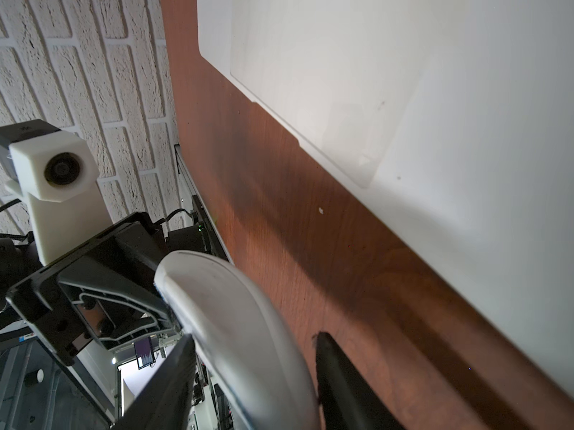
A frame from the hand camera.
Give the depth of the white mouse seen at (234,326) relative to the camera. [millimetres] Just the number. 86
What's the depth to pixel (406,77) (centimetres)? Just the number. 6.6
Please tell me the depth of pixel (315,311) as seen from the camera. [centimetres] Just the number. 15.5
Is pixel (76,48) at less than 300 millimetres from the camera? no
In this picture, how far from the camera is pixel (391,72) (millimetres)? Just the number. 69
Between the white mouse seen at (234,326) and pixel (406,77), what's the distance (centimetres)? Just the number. 8.9
